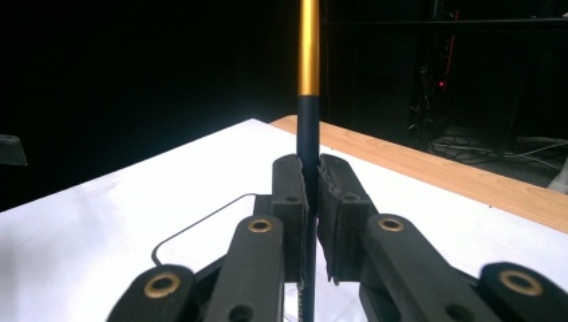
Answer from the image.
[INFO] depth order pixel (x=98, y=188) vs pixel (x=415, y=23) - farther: pixel (x=415, y=23)
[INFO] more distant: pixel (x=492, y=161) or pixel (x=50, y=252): pixel (x=492, y=161)
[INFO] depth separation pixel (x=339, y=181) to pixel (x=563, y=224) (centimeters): 19.0
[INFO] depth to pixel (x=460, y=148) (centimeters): 169.7
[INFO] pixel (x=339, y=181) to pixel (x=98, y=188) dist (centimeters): 40.1
